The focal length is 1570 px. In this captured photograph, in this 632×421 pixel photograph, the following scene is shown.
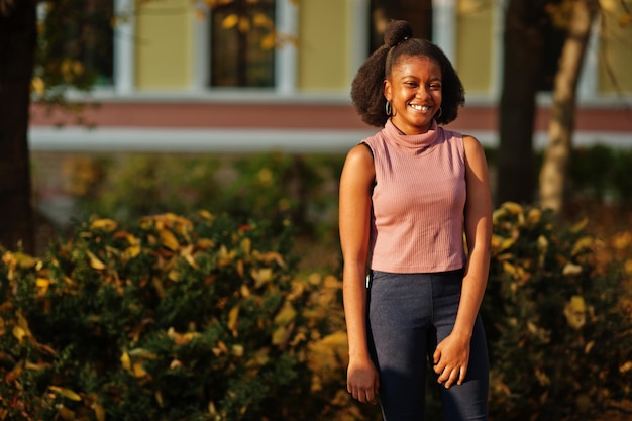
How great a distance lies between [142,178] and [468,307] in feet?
58.3

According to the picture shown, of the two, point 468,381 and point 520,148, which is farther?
point 520,148

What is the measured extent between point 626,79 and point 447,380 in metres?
21.2

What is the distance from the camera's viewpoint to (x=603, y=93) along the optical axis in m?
25.6

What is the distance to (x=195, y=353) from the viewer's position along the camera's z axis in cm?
660

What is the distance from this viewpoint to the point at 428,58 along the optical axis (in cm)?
505

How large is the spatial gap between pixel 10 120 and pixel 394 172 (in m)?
5.09

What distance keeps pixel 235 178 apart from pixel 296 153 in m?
1.66

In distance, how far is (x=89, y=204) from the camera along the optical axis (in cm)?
2171

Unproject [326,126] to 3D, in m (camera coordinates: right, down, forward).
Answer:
(0.17, -1.35, 25.18)

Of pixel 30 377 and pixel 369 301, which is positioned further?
pixel 30 377

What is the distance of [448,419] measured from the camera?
5.08 m

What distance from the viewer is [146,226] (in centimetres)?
725

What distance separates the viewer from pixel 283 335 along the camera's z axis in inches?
270

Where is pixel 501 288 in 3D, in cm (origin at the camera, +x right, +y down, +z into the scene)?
(87, 37, 739)

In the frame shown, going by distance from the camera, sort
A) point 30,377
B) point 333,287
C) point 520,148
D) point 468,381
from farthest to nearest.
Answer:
point 520,148 > point 333,287 > point 30,377 > point 468,381

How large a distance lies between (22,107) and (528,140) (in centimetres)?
693

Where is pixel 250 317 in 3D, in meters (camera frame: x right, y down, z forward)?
(-0.28, 0.47, 6.81)

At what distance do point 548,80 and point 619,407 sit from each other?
16.2ft

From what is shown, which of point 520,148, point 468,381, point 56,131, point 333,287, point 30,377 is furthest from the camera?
point 56,131

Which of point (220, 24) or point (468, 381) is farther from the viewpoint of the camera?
point (220, 24)

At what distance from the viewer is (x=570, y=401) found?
7.34m

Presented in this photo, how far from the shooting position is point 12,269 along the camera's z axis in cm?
694
